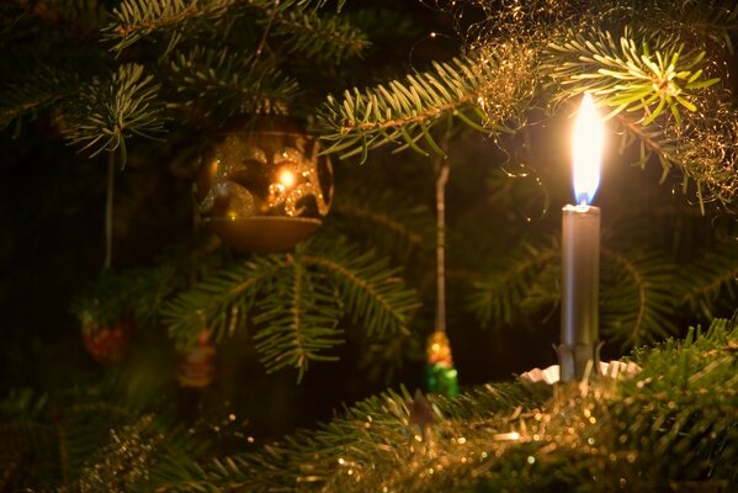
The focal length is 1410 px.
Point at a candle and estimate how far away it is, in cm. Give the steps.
Pixel: (580, 254)
Edges: (575, 377), (588, 94)
Size in pixels = sqrt((588 - 575)**2 + (377 - 94)**2) = 283 px
Actual size ~ 9.4 cm
Distance from the camera = focal length * actual size / size in pixels = 1410 * 9.4 / 283 = 46.8 cm
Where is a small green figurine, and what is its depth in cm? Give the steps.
Pixel: (441, 366)
Edges: (436, 330), (445, 395)
Size in pixels = sqrt((445 - 436)**2 + (395 - 330)**2) = 66 px
Actual size ~ 3.0 cm
Distance from the camera = focal length * actual size / size in pixels = 1410 * 3.0 / 66 = 64.1 cm
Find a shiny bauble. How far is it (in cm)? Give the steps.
Pixel: (263, 184)
Edges: (212, 231), (313, 138)
Size in pixels = sqrt((313 - 212)**2 + (231 - 138)**2) = 137 px
Actual size ~ 5.8 cm
Distance from the camera = focal length * actual size / size in pixels = 1410 * 5.8 / 137 = 59.7 cm
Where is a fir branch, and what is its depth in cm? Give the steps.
Pixel: (408, 107)
Edges: (322, 136), (499, 74)
Size in pixels = sqrt((499 - 322)**2 + (136 - 74)**2) = 188 px
Actual size ~ 7.1 cm
Distance from the camera = focal length * actual size / size in pixels = 1410 * 7.1 / 188 = 53.2 cm
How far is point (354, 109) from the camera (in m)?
0.532
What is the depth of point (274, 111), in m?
0.616
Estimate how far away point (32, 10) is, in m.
0.643
